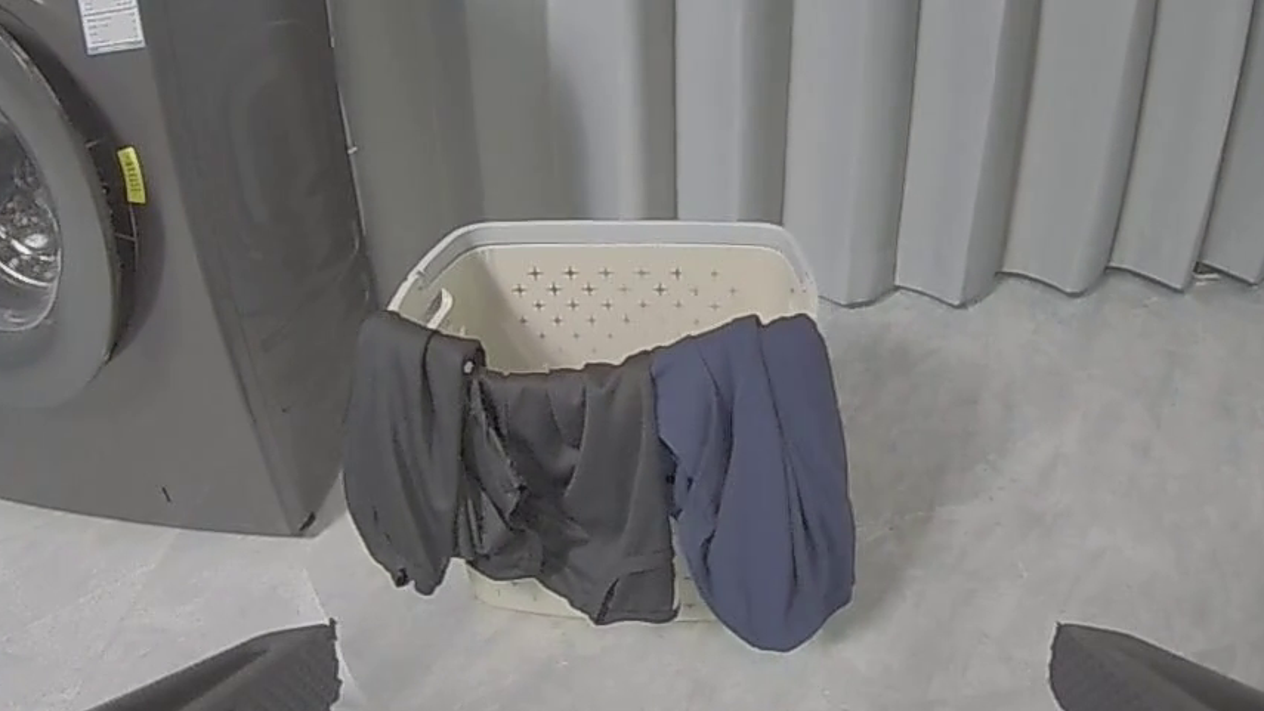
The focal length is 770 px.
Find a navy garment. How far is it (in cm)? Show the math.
Position in the image: (759, 488)
Opposite edges: (668, 499), (848, 469)
Apparent span = √((848 - 668)² + (499 - 469)²) = 182 px
Real span ≈ 15.0 cm
Distance = focal length · real span / apparent span = 770 · 15.0 / 182 = 63.5 cm
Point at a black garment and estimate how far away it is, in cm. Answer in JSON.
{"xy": [513, 473], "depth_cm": 61.5}
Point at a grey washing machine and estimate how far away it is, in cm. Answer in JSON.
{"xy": [59, 24], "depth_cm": 58.1}
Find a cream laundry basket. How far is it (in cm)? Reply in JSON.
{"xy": [543, 299], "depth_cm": 86.8}
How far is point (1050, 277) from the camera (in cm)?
136.1
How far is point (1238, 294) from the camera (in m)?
1.353
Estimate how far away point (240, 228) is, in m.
0.748
